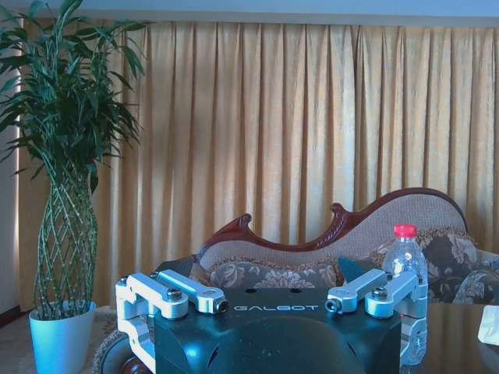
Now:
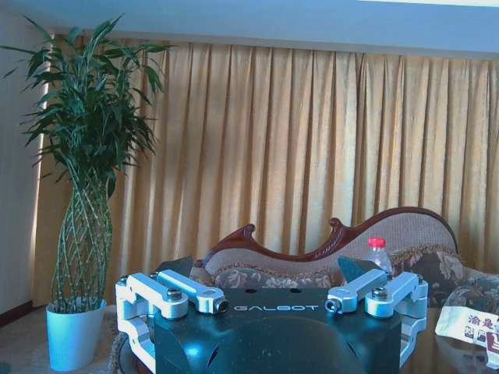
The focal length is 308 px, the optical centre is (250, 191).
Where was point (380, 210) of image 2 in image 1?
[383, 193]
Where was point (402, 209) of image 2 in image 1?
[408, 191]
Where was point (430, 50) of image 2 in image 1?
[432, 18]
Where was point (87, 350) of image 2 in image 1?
[77, 357]
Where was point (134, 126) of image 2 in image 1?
[114, 113]
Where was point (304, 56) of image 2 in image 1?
[296, 31]
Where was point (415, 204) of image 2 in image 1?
[420, 185]
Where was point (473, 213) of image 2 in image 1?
[480, 191]
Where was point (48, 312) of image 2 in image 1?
[31, 320]
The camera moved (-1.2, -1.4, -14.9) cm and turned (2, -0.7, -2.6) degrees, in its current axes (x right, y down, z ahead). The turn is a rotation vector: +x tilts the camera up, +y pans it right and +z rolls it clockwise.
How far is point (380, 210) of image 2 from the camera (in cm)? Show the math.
Same point in image 1: (383, 193)
Lens distortion: small
Without the rotation = (383, 193) rotated by (-2, 0.7, 2.6) degrees = (387, 210)
Disparity in x = 387 − 380 = 7 px, too small to triangulate
Depth by eye ≈ 255.1 cm
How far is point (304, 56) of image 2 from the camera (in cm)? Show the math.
Same point in image 1: (296, 31)
Lens distortion: small
Without the rotation = (296, 31) rotated by (-2, 0.7, 2.6) degrees = (306, 46)
Disparity in y = 46 − 56 = -10 px
Pixels from centre = 46 − 191 = -145 px
Depth = (focal length × move down − pixels from centre × move ahead) ÷ disparity = (308 × (-1.4) − (-145) × (-14.9)) ÷ (-10) = (-431.2 − 2160.5) ÷ (-10) = -2591.7 ÷ (-10) = 259.2 cm
